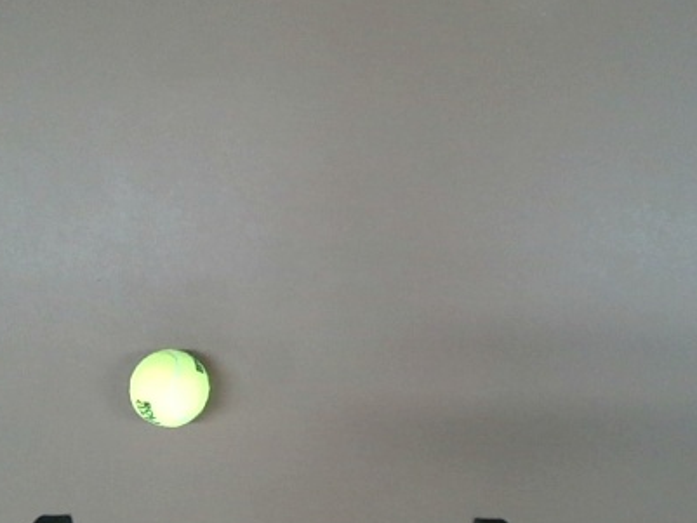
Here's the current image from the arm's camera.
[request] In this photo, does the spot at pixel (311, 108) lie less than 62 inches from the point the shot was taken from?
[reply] yes
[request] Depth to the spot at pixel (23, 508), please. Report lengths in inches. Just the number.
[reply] 24
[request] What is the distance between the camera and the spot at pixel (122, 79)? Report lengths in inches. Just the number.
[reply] 24
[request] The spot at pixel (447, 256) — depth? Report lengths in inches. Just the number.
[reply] 25
